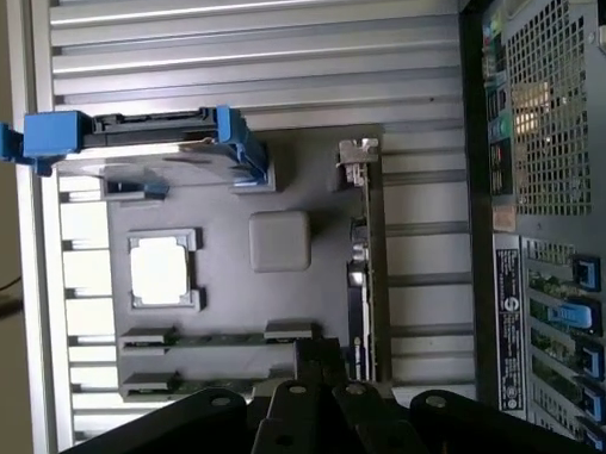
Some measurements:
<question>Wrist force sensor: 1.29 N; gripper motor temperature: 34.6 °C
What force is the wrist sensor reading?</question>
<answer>1.29 N</answer>
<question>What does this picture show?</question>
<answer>A top-down view of a dark board fixture with mock computer parts and a blue-ended holder, beside an open computer case, with a black gripper at the bottom.</answer>
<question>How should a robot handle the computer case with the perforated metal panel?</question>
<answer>Hold it by its sturdy outer frame and avoid pressing on the mesh or the blue clips.</answer>
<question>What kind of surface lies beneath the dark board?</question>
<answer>Ridged, silvery metal slats</answer>
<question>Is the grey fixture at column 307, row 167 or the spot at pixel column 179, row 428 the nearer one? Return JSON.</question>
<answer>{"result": "spot at pixel column 179, row 428"}</answer>
